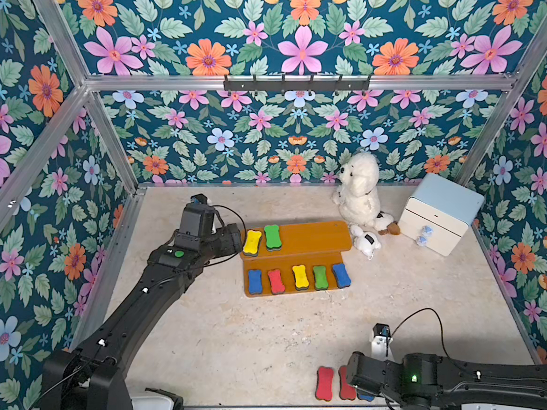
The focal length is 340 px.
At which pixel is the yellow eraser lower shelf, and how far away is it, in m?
(302, 280), 0.958 m
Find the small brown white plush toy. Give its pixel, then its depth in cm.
(384, 223), 109.1 cm
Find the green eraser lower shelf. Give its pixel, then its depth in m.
(321, 283), 0.947 m
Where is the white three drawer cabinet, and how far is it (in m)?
(449, 208), 0.967 m
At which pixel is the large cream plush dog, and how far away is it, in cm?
(358, 194), 99.0 cm
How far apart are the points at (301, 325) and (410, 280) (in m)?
0.353
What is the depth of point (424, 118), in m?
1.070
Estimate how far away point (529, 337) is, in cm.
93.3
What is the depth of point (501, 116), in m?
1.024
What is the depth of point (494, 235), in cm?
108.3
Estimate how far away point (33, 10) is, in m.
0.785
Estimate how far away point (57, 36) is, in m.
0.838
